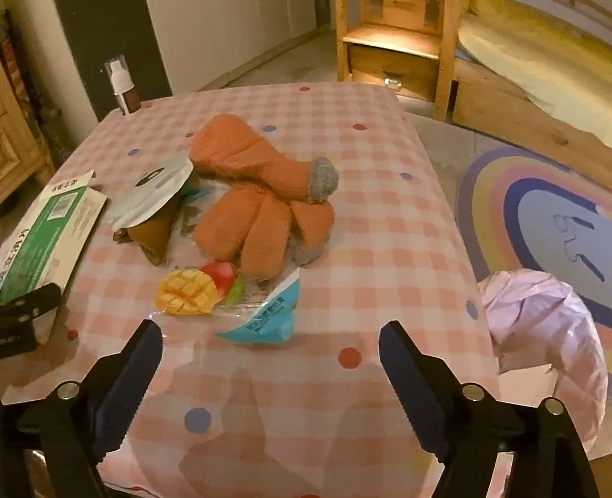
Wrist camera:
Operator: Estimate the true distance between the surface at (526, 190) and the surface at (301, 9).
(a) 926.0 cm
(b) 186.7 cm
(c) 543.0 cm
(d) 318.4 cm
Robot: b
Operator: In the actual world, the surface at (165, 424) is how far from the surface at (146, 489)?
(a) 0.9 cm
(b) 4.4 cm
(c) 2.0 cm
Robot: b
Operator: Any idea how far the surface at (1, 229) is from the surface at (91, 441)?
(a) 144.6 cm
(b) 223.9 cm
Robot: a
Operator: Depth to the surface at (1, 229), please.
(a) 127.3 cm
(b) 59.2 cm
(c) 86.8 cm
Robot: c
Operator: Which is nearer in depth, the surface at (165, 424) or the surface at (301, 9)?
(a) the surface at (165, 424)
(b) the surface at (301, 9)
Robot: a
Operator: Determine whether the surface at (526, 190) or the surface at (146, 489) is closer to the camera.
(a) the surface at (526, 190)
(b) the surface at (146, 489)
Robot: b
Operator: How far off is the surface at (200, 299) from whoever took this picture?
(a) 18.2 cm
(b) 10.4 cm
(c) 31.7 cm
(d) 55.5 cm
Robot: a
Operator: If I'm looking through this camera, how far away is the surface at (91, 441)?
(a) 5.3 cm
(b) 11.0 cm
Robot: a
